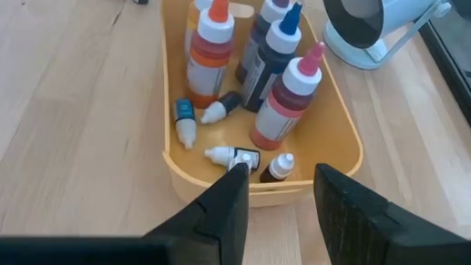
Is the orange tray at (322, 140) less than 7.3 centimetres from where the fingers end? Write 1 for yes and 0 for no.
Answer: 0
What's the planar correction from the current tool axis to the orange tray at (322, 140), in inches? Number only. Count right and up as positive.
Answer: [2.0, -1.6]
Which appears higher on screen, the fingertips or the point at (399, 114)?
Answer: the point at (399, 114)
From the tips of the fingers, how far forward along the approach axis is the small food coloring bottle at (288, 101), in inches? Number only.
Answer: 5.3
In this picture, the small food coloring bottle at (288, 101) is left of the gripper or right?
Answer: right
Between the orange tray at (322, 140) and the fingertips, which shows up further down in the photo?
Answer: the fingertips
